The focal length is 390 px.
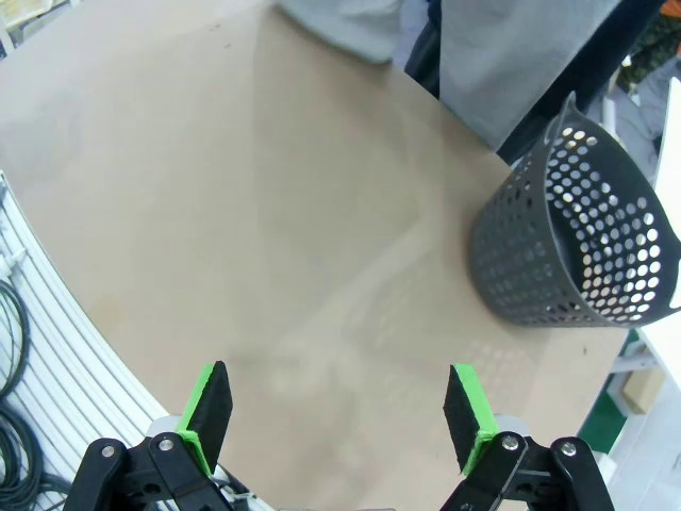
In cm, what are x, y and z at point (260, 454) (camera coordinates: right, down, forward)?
(-9.2, 21.4, 39.6)

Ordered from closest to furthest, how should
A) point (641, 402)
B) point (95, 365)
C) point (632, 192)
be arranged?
point (632, 192), point (95, 365), point (641, 402)

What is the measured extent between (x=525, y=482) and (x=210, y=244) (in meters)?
0.43

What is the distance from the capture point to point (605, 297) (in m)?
0.43

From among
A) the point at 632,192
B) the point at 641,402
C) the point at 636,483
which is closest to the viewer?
the point at 632,192

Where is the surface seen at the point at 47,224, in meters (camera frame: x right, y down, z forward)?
(-0.395, -0.056, 0.410)

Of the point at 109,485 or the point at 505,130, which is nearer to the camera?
the point at 109,485

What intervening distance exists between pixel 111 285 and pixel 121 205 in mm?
105

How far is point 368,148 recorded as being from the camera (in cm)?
52.4

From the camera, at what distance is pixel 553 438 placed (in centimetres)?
46.5

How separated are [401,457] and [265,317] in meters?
0.24

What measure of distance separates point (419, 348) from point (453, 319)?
6.1 cm

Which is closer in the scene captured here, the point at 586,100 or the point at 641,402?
the point at 586,100

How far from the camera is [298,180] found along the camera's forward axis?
19.31 inches

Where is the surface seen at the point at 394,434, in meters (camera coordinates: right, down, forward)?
(0.064, 0.203, 0.430)

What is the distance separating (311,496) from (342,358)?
172 millimetres

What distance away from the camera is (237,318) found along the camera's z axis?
1.416ft

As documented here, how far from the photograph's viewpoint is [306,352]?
43.6cm

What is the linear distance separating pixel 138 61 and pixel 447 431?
0.71 meters

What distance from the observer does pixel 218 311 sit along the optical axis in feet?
1.41

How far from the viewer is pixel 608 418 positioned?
4.300 ft

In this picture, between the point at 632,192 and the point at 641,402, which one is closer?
the point at 632,192

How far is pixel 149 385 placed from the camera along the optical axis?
0.39m
